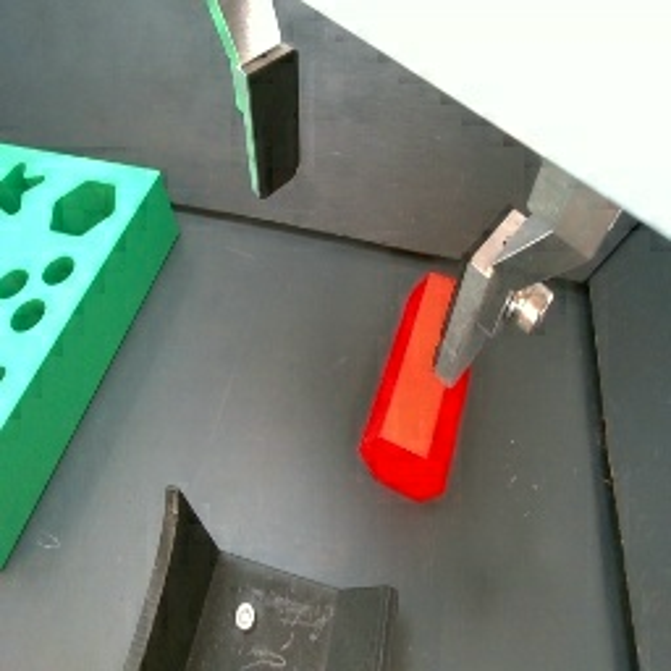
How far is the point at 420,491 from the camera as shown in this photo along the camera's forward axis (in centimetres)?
23.7

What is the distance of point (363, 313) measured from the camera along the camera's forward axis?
319 millimetres

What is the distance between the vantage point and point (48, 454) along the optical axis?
0.862 feet

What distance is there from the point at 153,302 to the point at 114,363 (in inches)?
1.90

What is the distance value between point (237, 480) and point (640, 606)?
8.86 inches

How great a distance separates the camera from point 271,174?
0.17 metres

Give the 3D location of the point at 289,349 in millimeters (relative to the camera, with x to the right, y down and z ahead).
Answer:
(-28, 7, 306)

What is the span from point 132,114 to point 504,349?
359 mm

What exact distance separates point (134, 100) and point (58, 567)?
0.30 metres

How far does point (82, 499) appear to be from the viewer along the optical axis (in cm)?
26.0

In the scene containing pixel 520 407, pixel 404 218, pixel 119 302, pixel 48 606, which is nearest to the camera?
pixel 48 606

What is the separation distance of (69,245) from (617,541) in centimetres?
38.7

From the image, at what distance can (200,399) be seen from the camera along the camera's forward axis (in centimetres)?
29.0

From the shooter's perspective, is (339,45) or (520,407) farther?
(339,45)

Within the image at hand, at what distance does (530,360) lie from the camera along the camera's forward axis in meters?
0.29

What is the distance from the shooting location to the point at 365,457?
243 mm

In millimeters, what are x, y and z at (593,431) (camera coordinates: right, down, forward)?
(173, 45, 264)

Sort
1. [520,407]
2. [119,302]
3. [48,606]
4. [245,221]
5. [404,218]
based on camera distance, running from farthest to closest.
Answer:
[245,221]
[404,218]
[119,302]
[520,407]
[48,606]

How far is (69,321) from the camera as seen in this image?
0.27 m

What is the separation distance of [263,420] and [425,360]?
113 millimetres

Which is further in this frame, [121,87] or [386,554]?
[121,87]

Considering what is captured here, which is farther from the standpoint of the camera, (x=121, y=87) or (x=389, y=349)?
(x=121, y=87)

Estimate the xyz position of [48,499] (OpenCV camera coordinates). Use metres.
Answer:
(-0.179, 0.078, 0.261)
